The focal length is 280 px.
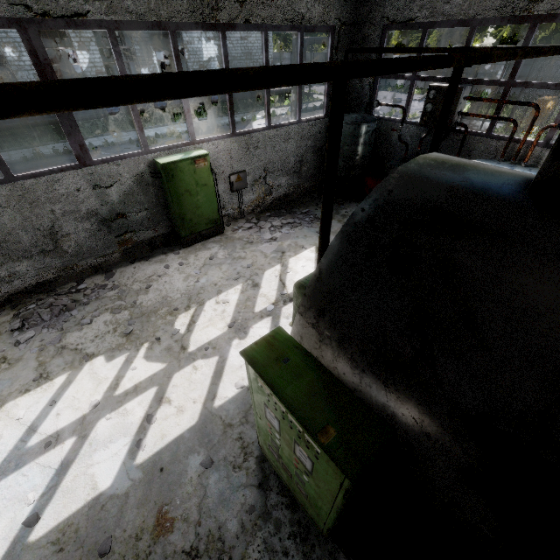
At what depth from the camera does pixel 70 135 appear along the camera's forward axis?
19.6ft

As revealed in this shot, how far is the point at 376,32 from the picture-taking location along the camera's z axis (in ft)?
28.8

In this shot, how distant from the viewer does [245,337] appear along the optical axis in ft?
19.2

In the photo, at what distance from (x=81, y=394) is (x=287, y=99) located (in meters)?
33.8

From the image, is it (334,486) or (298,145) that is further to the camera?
(298,145)

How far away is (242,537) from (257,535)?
18cm

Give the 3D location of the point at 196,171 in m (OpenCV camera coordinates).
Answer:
(-2.26, -2.95, 7.58)

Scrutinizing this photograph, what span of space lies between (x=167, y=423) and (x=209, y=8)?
8741 mm

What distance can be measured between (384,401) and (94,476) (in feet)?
14.1

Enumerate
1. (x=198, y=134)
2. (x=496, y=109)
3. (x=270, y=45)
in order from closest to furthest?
(x=496, y=109)
(x=198, y=134)
(x=270, y=45)

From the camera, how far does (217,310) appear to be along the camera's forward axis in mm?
6473

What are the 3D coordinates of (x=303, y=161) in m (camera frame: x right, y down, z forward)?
(0.87, -4.45, 10.52)

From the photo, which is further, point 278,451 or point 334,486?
point 278,451

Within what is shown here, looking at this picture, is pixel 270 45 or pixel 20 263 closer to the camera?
pixel 20 263

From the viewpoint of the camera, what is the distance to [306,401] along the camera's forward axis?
7.41ft

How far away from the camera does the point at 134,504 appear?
12.3ft

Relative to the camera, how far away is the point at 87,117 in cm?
2050

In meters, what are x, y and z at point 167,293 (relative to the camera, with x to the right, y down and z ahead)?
(-2.78, 0.34, 6.93)

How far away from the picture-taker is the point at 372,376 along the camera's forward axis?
2369 mm

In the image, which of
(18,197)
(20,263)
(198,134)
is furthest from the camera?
(198,134)

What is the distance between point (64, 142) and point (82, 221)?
17.2 m

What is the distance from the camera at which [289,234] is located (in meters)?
8.96

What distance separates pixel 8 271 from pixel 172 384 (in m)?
4.92
